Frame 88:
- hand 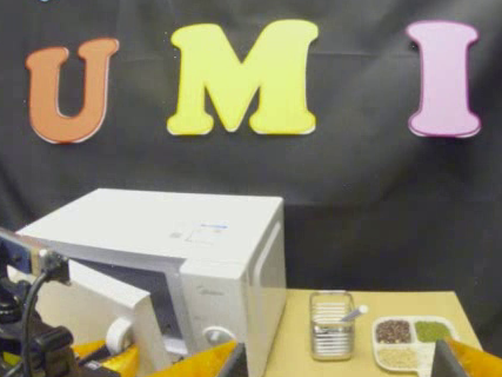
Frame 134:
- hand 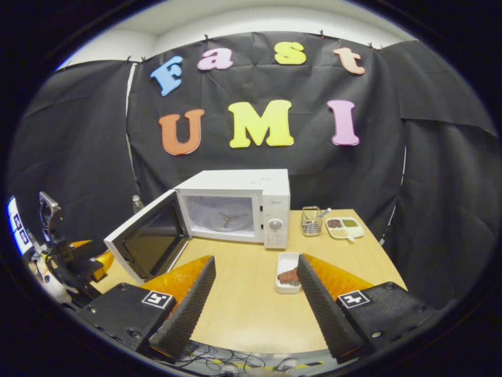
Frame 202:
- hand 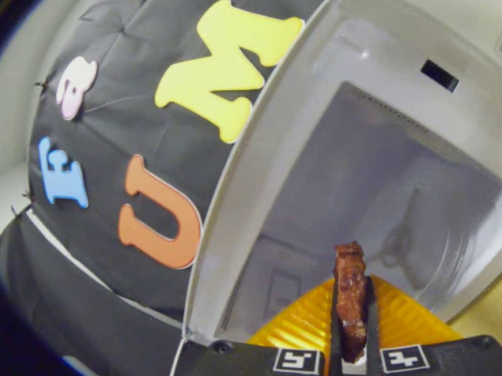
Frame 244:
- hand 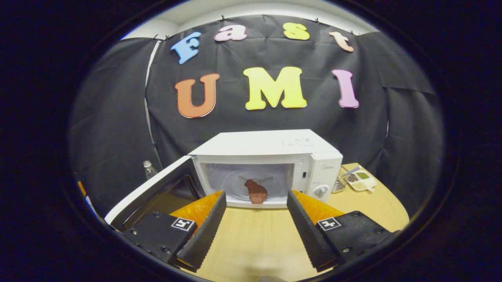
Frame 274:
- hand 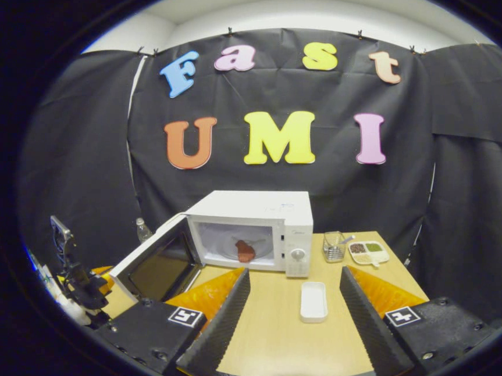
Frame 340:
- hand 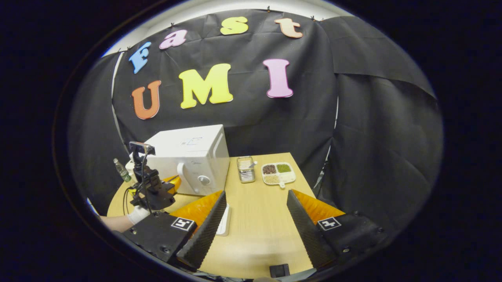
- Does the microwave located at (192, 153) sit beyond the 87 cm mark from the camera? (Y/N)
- N
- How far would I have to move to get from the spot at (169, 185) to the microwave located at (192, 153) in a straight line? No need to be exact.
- Around 15 cm
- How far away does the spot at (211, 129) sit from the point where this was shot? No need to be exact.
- Around 56 cm
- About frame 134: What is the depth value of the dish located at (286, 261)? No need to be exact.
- Around 49 cm
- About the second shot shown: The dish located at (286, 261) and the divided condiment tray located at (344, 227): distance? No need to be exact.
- Around 32 cm
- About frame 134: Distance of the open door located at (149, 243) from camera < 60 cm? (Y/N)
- Y
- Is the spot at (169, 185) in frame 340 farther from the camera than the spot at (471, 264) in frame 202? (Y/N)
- Y
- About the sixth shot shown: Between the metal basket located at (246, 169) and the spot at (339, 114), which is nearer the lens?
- The metal basket located at (246, 169)
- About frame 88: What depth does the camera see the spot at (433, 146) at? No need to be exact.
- Around 77 cm
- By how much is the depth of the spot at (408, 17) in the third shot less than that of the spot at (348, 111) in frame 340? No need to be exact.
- 55 cm
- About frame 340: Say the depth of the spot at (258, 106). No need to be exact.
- Around 75 cm
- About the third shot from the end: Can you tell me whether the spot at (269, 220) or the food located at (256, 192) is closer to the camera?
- The spot at (269, 220)
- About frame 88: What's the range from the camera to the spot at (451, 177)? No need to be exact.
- Around 77 cm
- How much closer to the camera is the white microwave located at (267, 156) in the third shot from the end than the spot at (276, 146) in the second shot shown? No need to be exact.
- 60 cm
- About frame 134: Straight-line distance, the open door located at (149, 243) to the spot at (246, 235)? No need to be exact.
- Around 35 cm
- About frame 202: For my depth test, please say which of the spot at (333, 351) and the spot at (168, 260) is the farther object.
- The spot at (168, 260)
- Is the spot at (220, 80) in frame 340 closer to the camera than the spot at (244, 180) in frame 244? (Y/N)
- N
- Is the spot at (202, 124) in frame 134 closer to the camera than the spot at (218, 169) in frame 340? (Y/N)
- N
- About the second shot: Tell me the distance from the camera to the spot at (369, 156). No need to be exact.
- Around 78 cm
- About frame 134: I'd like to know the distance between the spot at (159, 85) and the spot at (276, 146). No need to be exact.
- Around 91 cm
